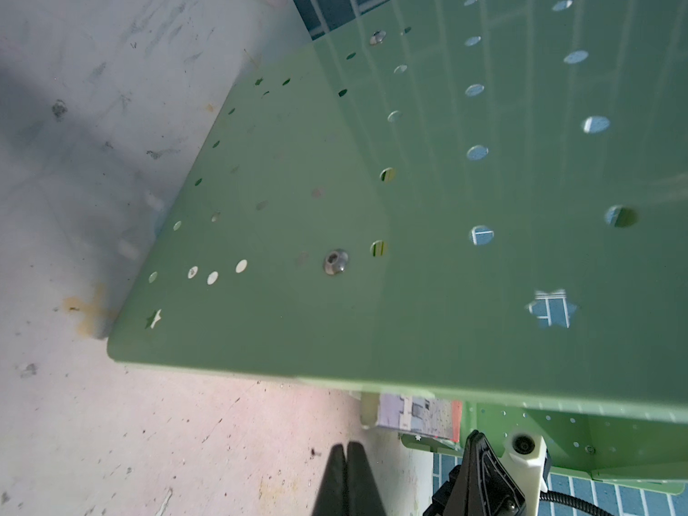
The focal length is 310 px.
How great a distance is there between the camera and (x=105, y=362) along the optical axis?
0.143 meters

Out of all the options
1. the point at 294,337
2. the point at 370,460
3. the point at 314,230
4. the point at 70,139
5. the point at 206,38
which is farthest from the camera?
the point at 370,460

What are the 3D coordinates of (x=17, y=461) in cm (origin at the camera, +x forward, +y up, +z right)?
(11.3, -7.3, -12.6)

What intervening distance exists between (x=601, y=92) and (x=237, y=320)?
0.137 meters

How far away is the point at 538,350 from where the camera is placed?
0.066 meters

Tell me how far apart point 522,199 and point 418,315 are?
4.3cm

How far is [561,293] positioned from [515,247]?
1.5 cm

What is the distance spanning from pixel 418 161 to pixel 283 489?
0.852ft

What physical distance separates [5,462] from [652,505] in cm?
98.8

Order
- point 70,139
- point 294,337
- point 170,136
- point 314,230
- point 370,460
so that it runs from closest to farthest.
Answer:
1. point 294,337
2. point 314,230
3. point 70,139
4. point 170,136
5. point 370,460

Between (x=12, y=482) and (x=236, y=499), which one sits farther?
(x=236, y=499)

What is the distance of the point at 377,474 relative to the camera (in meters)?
0.417

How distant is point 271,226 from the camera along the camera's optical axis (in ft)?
0.433

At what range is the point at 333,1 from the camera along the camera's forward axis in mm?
357

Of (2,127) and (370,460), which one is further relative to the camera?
(370,460)

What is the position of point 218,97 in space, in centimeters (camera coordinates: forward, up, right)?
(22.6, 10.5, -8.9)

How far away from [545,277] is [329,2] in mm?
394

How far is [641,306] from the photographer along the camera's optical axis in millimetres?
62

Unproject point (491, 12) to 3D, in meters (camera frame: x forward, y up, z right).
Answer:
(0.142, 0.100, 0.065)

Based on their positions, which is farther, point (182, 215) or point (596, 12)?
point (182, 215)

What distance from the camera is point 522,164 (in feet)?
0.306

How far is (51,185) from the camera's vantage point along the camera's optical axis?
13.5cm

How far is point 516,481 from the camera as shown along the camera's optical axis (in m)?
0.281
